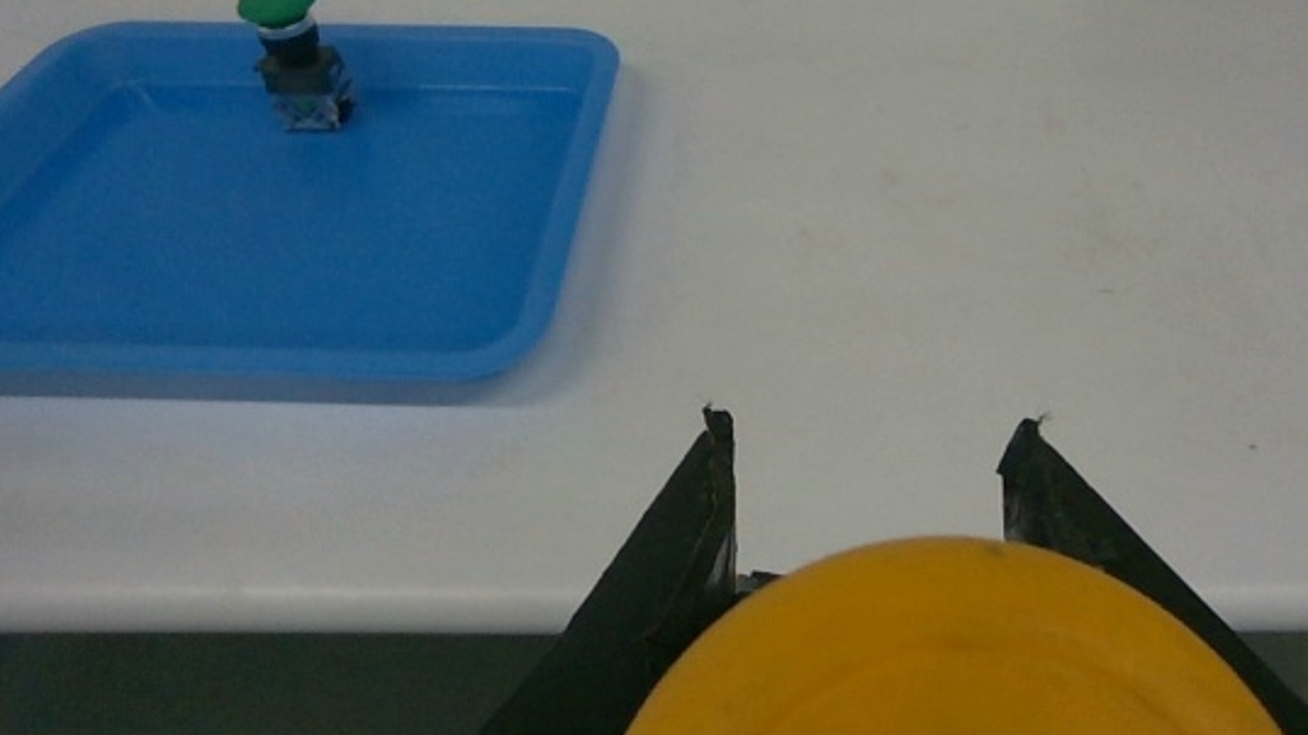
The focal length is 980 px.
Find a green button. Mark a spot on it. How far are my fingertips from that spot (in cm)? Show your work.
Where the fingertips would meet: pixel (868, 466), depth ≈ 10.1 cm
Green button: pixel (278, 3), depth ≈ 48.8 cm
Ahead = object depth − fingertip depth = 48.8 − 10.1 = 38.7 cm
Right of the fingertips ≈ -26.3 cm
Down from the fingertips ≈ -14.6 cm
Straight-line distance = √(ahead² + right² + down²) = √(38.7² + (-26.3)² + (-14.6)²) = 49.0 cm
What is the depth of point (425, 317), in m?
0.435
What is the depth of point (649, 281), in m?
0.457
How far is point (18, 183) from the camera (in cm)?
49.8
